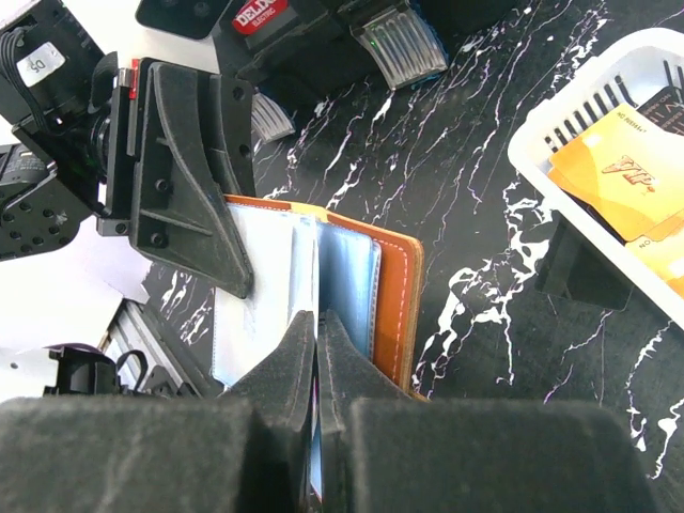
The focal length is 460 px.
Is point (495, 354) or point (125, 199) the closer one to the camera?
point (125, 199)

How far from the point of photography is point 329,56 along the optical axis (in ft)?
1.639

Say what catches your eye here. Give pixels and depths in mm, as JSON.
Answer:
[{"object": "credit cards", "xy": [649, 176], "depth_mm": 269}, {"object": "white slotted basket", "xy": [586, 98], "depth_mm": 297}]

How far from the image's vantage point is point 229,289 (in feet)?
0.721

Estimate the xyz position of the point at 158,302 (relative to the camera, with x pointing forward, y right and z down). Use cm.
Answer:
(69.5, -28.0, 7.1)

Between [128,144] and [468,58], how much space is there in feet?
1.069

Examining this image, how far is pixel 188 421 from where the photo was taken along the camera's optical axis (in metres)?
0.032

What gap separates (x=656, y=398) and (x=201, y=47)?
0.983 ft

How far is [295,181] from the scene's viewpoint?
55.7cm

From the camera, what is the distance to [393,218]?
0.416m

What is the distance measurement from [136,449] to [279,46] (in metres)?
0.507

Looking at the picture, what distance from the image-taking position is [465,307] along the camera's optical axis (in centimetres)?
33.0

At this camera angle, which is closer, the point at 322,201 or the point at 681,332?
the point at 681,332

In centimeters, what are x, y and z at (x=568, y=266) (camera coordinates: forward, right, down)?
(29.3, 14.0, 0.6)

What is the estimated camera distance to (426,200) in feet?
1.305

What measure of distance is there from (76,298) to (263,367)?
0.752 meters

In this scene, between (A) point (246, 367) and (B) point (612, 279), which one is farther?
(B) point (612, 279)

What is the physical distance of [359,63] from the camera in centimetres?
51.1
